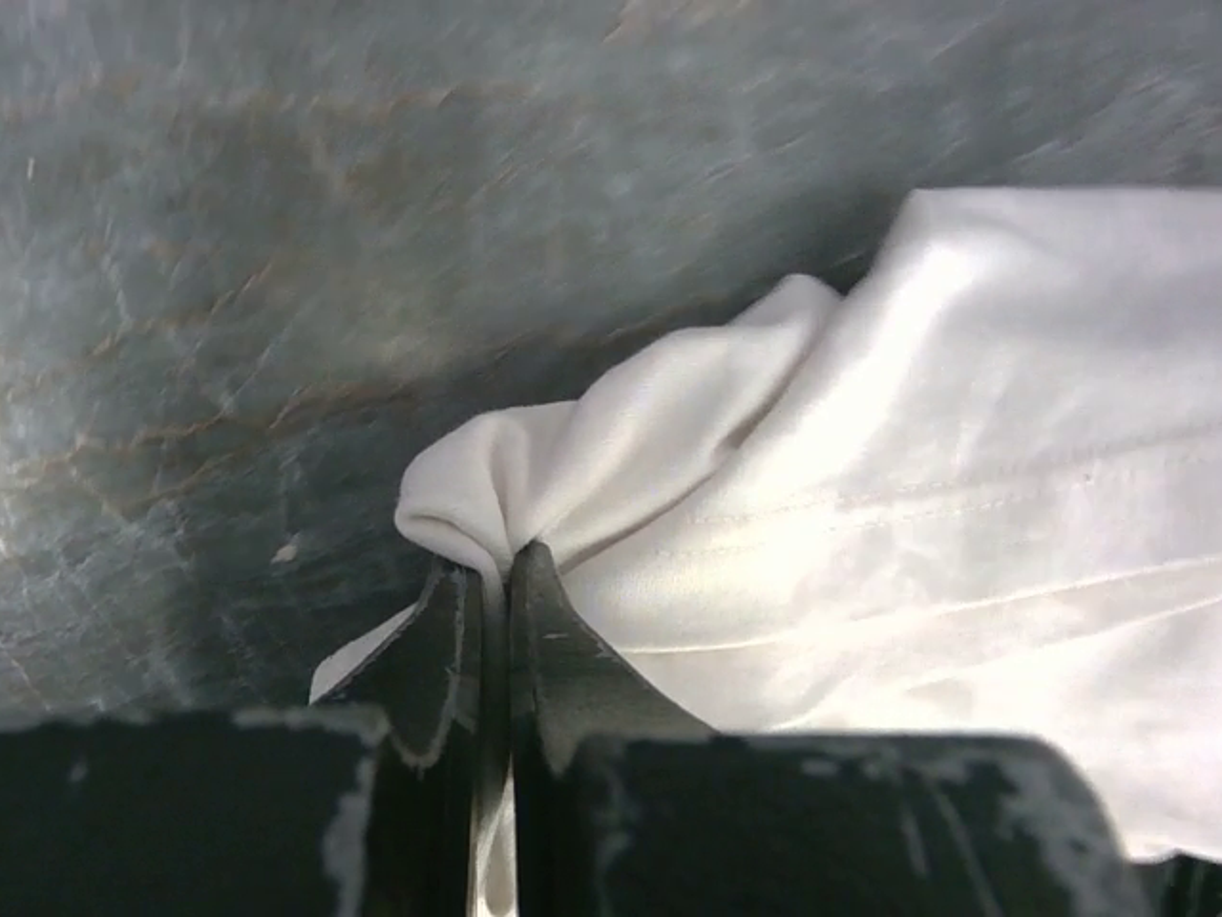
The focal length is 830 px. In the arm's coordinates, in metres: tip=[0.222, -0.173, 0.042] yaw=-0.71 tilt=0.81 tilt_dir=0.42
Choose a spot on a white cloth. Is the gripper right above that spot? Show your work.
White cloth: pixel (917, 507)
Going straight down, the gripper lands at: (440, 523)
Error right in the image ≈ 0.083 m
Error up in the image ≈ 0.006 m
Image right, in the arm's axes = (cos(yaw), sin(yaw)) = (cos(-0.71), sin(-0.71)) = (0.758, -0.652)
Image up, in the arm's axes = (-sin(yaw), cos(yaw)) = (0.652, 0.758)
Move = error right × image right + error up × image up = 0.083 × (0.758, -0.652) + 0.006 × (0.652, 0.758) = (0.067, -0.050) m
Goal = tip + move = (0.222, -0.173) + (0.067, -0.050) = (0.289, -0.223) m
Length of the move = √(0.067² + (-0.050)²) = 0.084 m
Lined up (within 0.02 m)? 0.084 ≥ 0.02, so no
